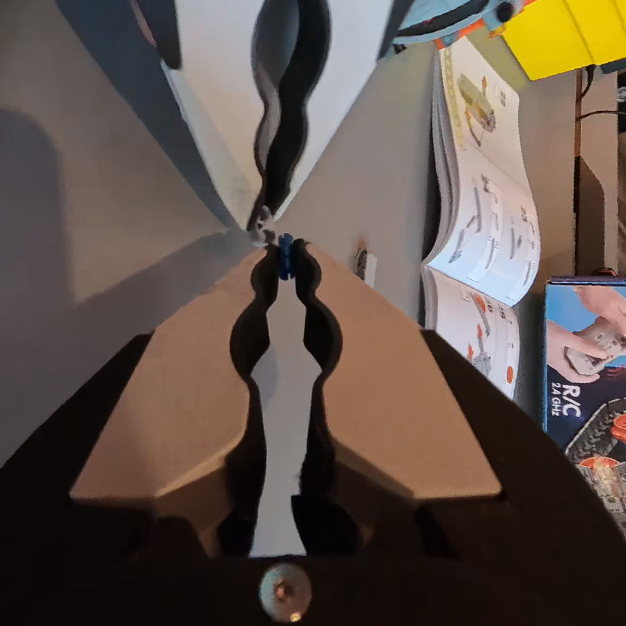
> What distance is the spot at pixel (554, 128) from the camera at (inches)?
17.5 inches
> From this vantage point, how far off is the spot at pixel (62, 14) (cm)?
12.8 centimetres
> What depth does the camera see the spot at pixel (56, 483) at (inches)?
2.6 inches
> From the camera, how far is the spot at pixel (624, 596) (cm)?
5.7 centimetres
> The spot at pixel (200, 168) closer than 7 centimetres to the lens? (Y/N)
N
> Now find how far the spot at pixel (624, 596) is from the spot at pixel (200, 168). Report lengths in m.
0.159 metres
